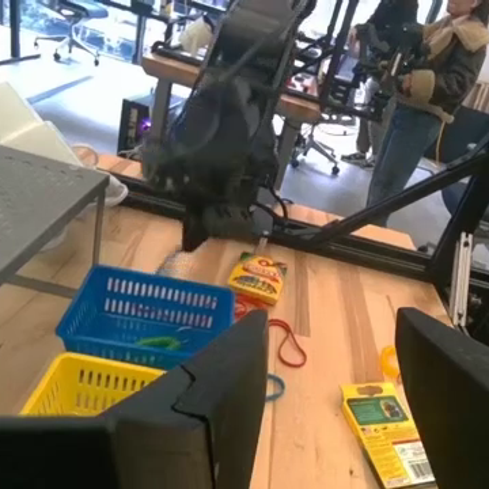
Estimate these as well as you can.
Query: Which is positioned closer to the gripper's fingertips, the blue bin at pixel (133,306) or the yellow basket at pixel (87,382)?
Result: The yellow basket
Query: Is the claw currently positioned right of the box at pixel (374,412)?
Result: No
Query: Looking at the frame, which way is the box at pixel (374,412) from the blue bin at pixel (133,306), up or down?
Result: Down
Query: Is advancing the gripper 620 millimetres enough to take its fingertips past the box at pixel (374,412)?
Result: Yes
